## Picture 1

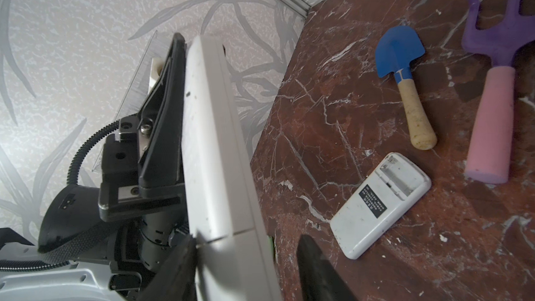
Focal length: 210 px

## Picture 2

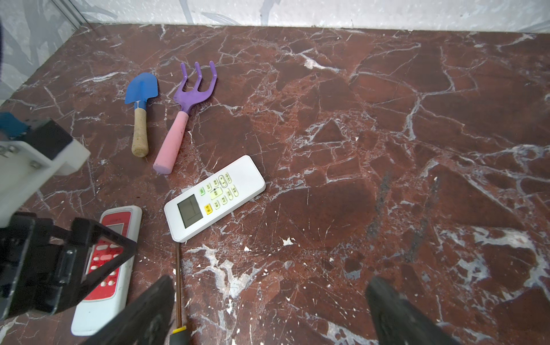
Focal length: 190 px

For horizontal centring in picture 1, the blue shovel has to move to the left.
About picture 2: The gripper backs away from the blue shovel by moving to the right.
